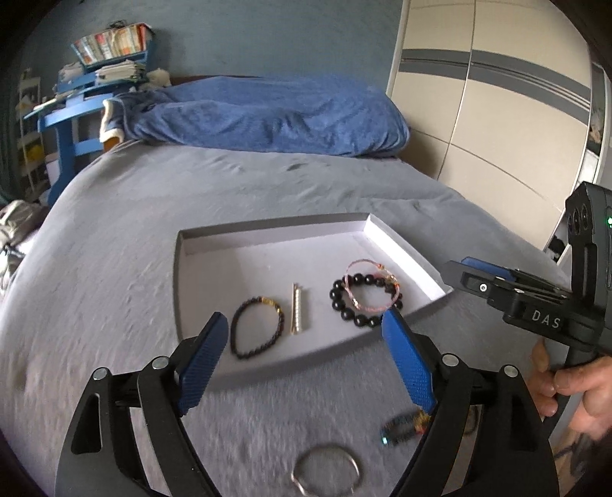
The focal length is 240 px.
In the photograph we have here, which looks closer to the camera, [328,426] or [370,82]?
[328,426]

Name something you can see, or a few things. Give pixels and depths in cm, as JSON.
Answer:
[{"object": "bed", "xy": [115, 268], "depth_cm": 22.9}]

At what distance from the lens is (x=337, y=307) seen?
238mm

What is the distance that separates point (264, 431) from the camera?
0.14 metres

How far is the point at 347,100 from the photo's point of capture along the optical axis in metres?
0.93

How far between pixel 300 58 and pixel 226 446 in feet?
6.51

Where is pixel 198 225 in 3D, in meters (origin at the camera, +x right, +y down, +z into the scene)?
(-0.167, -0.042, 0.340)

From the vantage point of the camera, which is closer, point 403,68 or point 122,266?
point 122,266

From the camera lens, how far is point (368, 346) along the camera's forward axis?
212mm

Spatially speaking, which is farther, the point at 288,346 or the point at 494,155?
the point at 494,155

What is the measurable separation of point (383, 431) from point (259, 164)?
0.65 m

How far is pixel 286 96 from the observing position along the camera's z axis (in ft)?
3.06

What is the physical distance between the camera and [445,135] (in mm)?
1272

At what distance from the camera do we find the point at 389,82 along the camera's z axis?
5.248ft

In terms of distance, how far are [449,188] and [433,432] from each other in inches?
38.76

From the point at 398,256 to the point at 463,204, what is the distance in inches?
21.82

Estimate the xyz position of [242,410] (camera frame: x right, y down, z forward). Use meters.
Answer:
(-0.048, 0.120, 0.145)

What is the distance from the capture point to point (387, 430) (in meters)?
0.14
